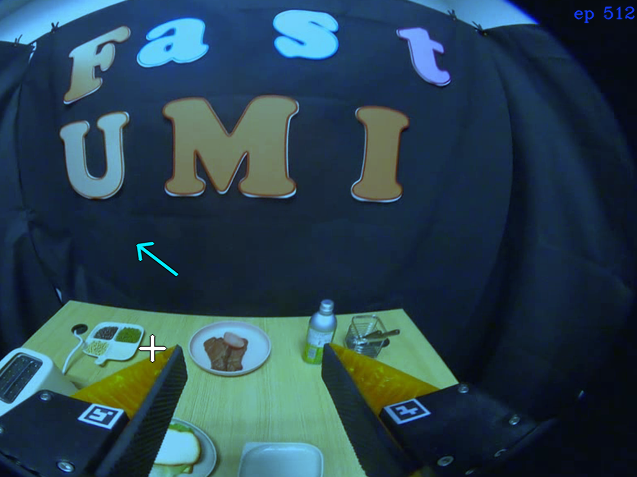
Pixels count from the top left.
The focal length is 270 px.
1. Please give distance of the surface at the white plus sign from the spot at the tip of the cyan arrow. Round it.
16 in.
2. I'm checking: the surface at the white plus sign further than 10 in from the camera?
Yes.
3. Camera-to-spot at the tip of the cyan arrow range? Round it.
29 in.
